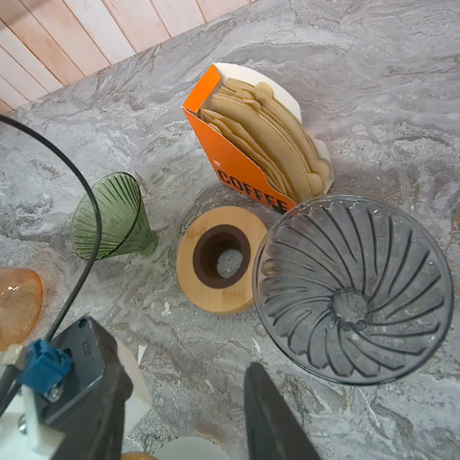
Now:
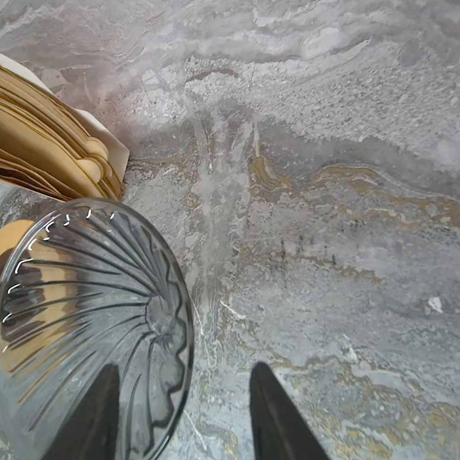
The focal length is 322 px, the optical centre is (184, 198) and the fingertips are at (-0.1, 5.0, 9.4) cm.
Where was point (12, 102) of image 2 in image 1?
[277, 122]
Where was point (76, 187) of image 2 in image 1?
[296, 193]
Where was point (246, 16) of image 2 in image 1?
out of view
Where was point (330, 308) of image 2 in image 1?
out of view
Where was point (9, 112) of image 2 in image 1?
[274, 127]
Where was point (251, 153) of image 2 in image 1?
[456, 205]
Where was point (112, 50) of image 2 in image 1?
[326, 103]
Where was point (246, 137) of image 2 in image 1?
[451, 193]
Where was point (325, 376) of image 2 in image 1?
out of view
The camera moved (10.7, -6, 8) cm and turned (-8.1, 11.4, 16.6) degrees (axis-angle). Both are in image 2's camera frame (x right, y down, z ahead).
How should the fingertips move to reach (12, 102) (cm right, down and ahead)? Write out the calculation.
Same point in image 1: (277, 122)
Lens distortion: small
Without the rotation = (277, 122) rotated by (8.1, -11.4, -16.6) degrees = (182, 60)
Disparity in x = 182 − 12 = 170 px
Pixels from centre = 182 − 184 = -2 px
Depth = (focal length × move right − pixels from centre × move ahead) / disparity = (322 × 10.7 − (-2) × 8) / 170 = (3445.4 − (-16)) / 170 = 3461.4 / 170 = 20.4 cm
Right of the camera ≈ -10.8 cm
Down from the camera ≈ -5.7 cm
Offset = (right, down, depth) − fingertips = (-10.8, -5.7, 20.4) − (-0.1, 5.0, 9.4) = (-10.7, -10.7, 11.0) cm
If I closed now, would that point be between the fingertips? no
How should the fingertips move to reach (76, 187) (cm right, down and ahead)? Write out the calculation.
Same point in image 1: (296, 193)
Lens distortion: small
Without the rotation = (296, 193) rotated by (8.1, -11.4, -16.6) degrees = (218, 127)
Disparity in x = 218 − 76 = 142 px
Pixels from centre = 218 − 184 = 34 px
Depth = (focal length × move right − pixels from centre × move ahead) / disparity = (322 × 10.7 − 34 × 8) / 142 = (3445.4 − 272) / 142 = 3173.4 / 142 = 22.3 cm
Right of the camera = (x − centre x) × depth / focal length = (76 − 184) × 22.3 / 322 = -7.5 cm
Down from the camera = (y − centre y) × depth / focal length = (187 − 198) × 22.3 / 322 = -0.8 cm
Offset = (right, down, depth) − fingertips = (-7.5, -0.8, 22.3) − (-0.1, 5.0, 9.4) = (-7.4, -5.8, 12.9) cm
If I closed now, would that point be between the fingertips? no
